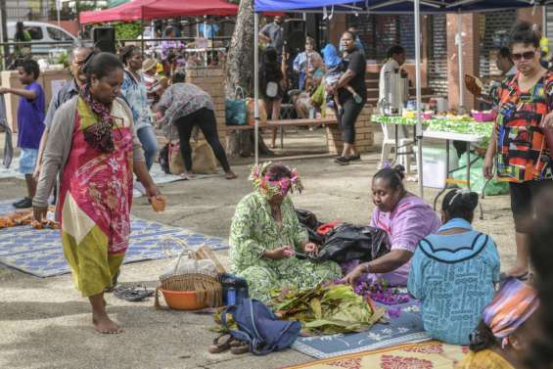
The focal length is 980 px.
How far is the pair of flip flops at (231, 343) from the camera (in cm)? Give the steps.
Edges: (209, 346), (249, 347)
Real size ≈ 23.0 cm
Size in pixels = √((249 − 209)² + (347 − 346)²) = 40 px
Distance = focal length × real size ÷ size in pixels = 980 × 23.0 ÷ 40 = 563.5 cm
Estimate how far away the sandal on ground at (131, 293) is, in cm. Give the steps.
Edges: (112, 292), (154, 292)
Real size ≈ 28.9 cm
Size in pixels = 154 − 112 = 42 px
Distance = focal length × real size ÷ size in pixels = 980 × 28.9 ÷ 42 = 674.3 cm
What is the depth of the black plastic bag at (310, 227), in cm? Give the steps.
Edges: (300, 208), (320, 244)
Real size ≈ 30.9 cm
Size in pixels = √((320 − 300)² + (244 − 208)²) = 41 px
Distance = focal length × real size ÷ size in pixels = 980 × 30.9 ÷ 41 = 738.6 cm
